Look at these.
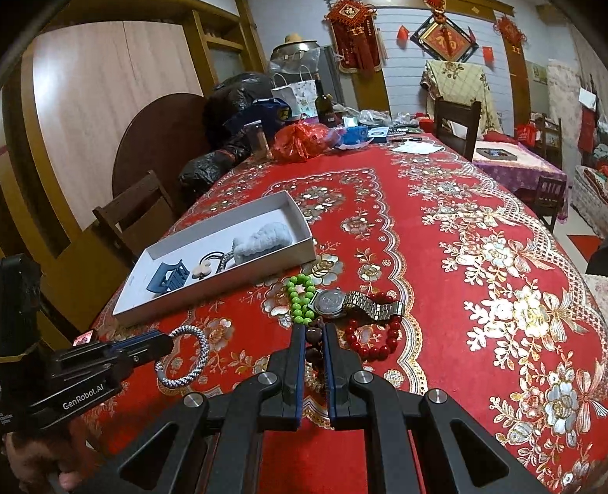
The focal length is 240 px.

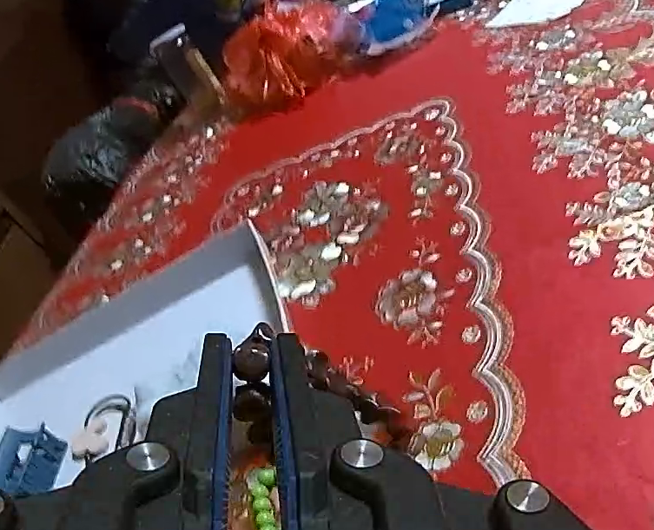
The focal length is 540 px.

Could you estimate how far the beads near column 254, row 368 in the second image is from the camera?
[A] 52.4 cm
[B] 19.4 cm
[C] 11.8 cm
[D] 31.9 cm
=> C
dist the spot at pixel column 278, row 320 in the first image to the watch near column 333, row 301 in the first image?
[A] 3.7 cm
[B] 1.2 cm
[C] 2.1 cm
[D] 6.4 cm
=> D
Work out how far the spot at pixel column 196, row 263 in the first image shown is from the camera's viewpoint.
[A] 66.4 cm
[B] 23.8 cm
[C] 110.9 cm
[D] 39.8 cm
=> D
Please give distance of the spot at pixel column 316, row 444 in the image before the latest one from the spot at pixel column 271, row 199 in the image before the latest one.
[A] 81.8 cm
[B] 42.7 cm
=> B
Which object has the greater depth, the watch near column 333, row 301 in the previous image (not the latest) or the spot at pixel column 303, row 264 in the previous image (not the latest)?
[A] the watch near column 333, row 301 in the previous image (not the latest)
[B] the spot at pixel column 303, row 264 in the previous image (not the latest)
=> B
